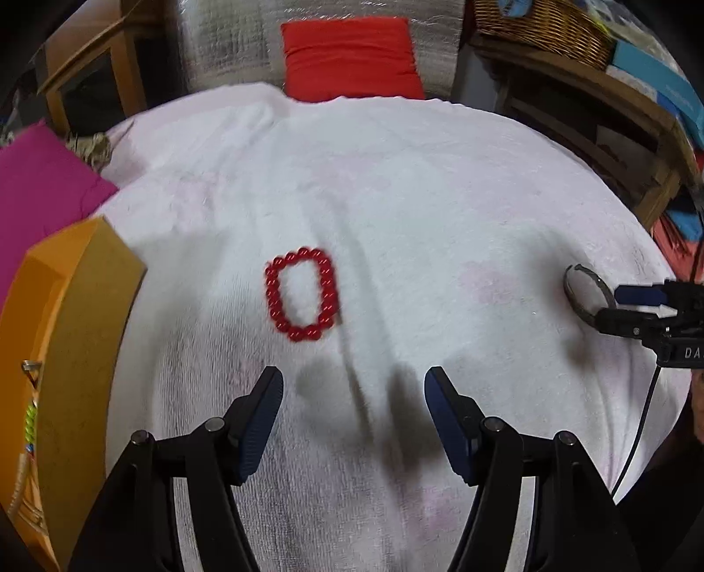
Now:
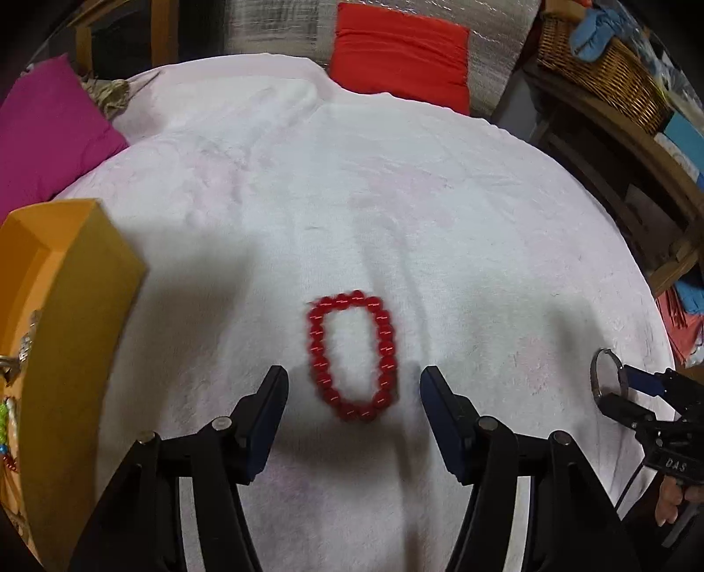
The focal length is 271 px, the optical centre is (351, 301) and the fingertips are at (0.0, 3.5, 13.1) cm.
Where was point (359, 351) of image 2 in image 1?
[307, 290]
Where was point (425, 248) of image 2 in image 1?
[364, 208]
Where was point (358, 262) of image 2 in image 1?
[307, 230]
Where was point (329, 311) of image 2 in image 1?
[283, 267]
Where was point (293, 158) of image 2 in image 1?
[253, 168]
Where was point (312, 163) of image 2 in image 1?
[268, 167]
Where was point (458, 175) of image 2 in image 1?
[398, 148]
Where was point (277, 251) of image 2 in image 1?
[243, 236]
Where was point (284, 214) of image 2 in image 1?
[247, 209]
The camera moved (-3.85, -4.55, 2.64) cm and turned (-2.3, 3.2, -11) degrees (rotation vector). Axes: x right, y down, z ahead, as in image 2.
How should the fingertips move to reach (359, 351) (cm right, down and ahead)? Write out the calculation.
Same point in image 1: (307, 290)
Lens distortion: small
Without the rotation = (307, 290) rotated by (2.3, -3.2, 11) degrees = (295, 269)
Disparity in y = 269 - 351 = -82 px
Pixels from centre = 269 - 301 = -32 px
Depth = (focal length × move down - pixels from centre × move ahead) / disparity = (271 × (-4.55) - (-32) × 2.64) / (-82) = (-1233.05 - (-84.48)) / (-82) = -1148.57 / (-82) = 14.0 cm
Right of the camera = (x - centre x) × depth / focal length = (359 - 351) × 14.0 / 271 = 0.4 cm
Down from the camera = (y - centre y) × depth / focal length = (351 - 301) × 14.0 / 271 = 2.6 cm
Offset = (right, down, depth) - fingertips = (0.4, 2.6, 14.0) - (0.0, 3.5, 13.1) = (0.4, -0.9, 0.9) cm
Is that point where the fingertips would close? maybe
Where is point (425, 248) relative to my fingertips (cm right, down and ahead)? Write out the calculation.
Same point in image 1: (364, 208)
Lens distortion: small
Without the rotation = (364, 208) rotated by (2.3, -3.2, 11) degrees = (368, 199)
Disparity in x = 368 - 425 = -57 px
Pixels from centre = 368 - 351 = 17 px
Depth = (focal length × move right - pixels from centre × move ahead) / disparity = (271 × (-3.85) - 17 × 2.64) / (-57) = (-1043.35 - 44.88) / (-57) = -1088.23 / (-57) = 19.1 cm
Right of the camera ≈ 5.4 cm
Down from the camera ≈ -3.9 cm
Offset = (right, down, depth) - fingertips = (5.4, -3.9, 19.1) - (0.0, 3.5, 13.1) = (5.4, -7.4, 6.0) cm
Is that point where the fingertips would close? no
